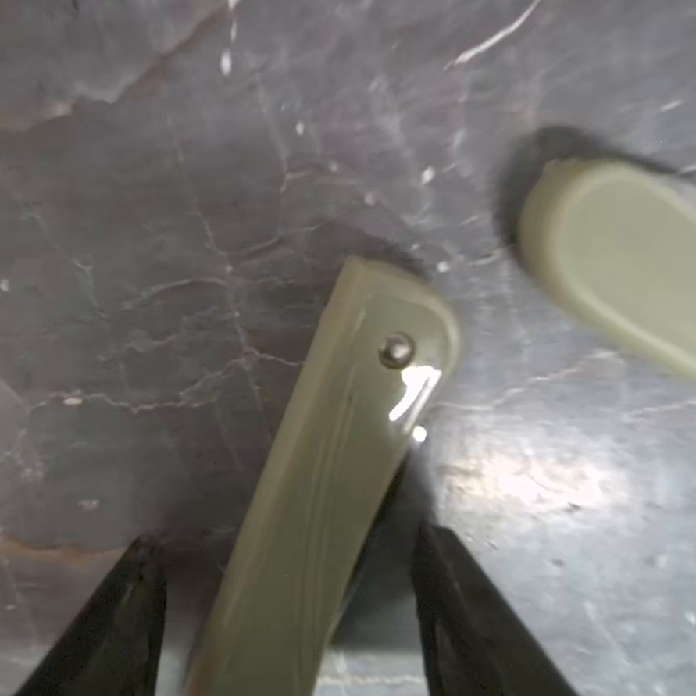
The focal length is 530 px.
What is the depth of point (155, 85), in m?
0.09
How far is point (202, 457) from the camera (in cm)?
9.5
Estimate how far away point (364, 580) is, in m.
0.10
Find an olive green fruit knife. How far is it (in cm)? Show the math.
Position in the image: (355, 433)
Edge pixels: (252, 500), (364, 544)
Apparent span = sqrt((364 - 252)**2 + (544 - 500)**2) = 120 px
Real span ~ 2.0 cm
Distance = focal length * real span / apparent span = 530 * 2.0 / 120 = 8.8 cm
